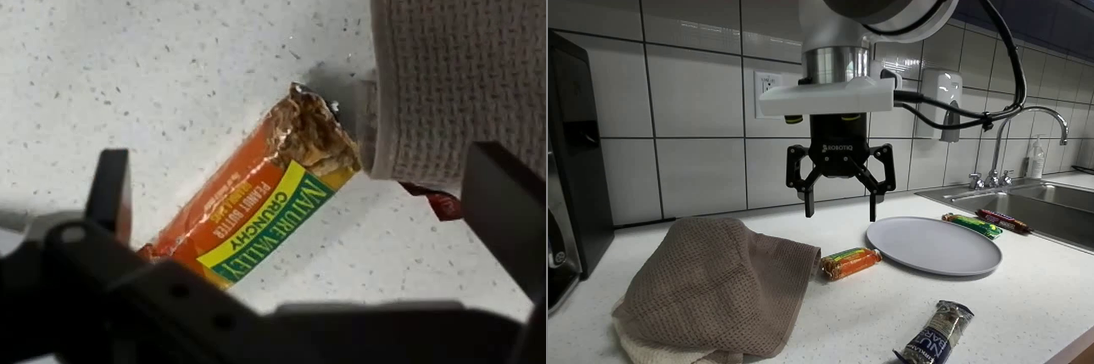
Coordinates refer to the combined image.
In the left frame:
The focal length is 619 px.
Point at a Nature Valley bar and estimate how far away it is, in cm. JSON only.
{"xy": [256, 199], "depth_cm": 27.1}
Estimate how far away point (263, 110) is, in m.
0.283
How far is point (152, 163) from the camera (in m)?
0.296
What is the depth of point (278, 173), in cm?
26.5
